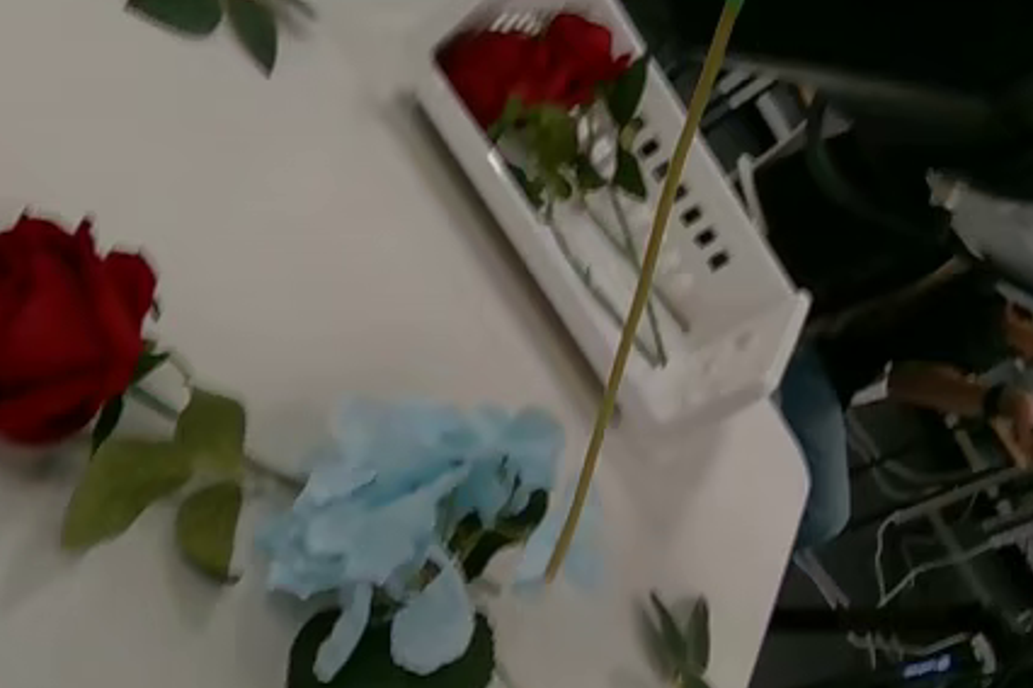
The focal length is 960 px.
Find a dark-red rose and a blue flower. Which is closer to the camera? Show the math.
Dark-red rose: pixel (32, 328), depth ≈ 31.9 cm
Blue flower: pixel (389, 502), depth ≈ 40.7 cm
Depths: 31.9 < 40.7
Closer: dark-red rose
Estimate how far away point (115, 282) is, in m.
0.355
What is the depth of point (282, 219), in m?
0.543
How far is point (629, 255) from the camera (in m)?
0.892
